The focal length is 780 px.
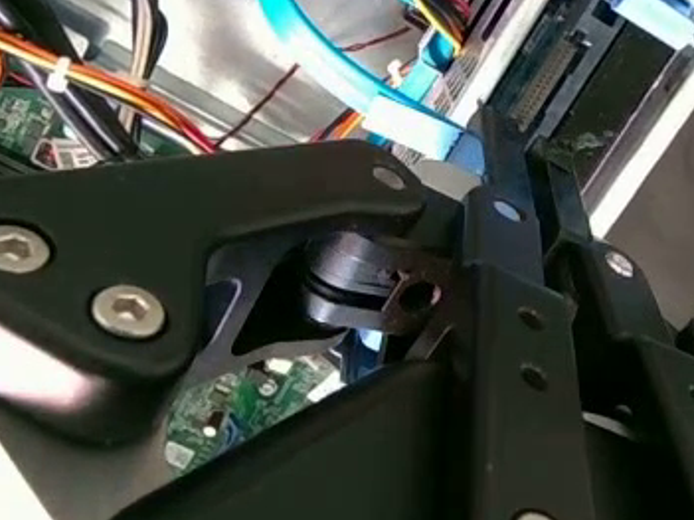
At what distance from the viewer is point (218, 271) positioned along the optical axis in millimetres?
91

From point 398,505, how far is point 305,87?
0.865ft

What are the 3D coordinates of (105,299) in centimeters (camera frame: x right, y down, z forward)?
(-2.2, 0.4, 7.5)

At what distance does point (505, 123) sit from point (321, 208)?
70mm

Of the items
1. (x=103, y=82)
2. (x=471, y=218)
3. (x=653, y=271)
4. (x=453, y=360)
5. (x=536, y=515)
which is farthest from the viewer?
(x=653, y=271)

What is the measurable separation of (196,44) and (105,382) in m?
0.264

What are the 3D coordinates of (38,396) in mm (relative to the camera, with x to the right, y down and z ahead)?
(-26, 12, 72)

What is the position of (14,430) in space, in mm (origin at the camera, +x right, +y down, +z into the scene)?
(-29, 15, 73)

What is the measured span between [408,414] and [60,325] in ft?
0.114

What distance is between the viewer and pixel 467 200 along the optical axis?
0.122 m

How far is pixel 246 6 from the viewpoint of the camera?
0.307 meters

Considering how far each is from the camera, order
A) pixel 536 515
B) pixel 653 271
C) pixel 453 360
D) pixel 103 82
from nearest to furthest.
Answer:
1. pixel 536 515
2. pixel 453 360
3. pixel 103 82
4. pixel 653 271

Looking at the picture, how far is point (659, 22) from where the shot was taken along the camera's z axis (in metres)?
0.146

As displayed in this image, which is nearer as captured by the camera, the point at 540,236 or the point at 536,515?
the point at 536,515

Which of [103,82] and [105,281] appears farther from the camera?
[103,82]

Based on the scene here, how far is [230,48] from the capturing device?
31.4 cm

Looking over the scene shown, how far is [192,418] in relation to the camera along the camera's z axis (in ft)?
1.193

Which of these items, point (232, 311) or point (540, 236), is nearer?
point (232, 311)

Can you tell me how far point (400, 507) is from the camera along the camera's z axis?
2.84 inches

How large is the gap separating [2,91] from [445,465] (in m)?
0.281

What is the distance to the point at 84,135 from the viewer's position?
0.243m

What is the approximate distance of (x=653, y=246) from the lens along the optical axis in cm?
26.9
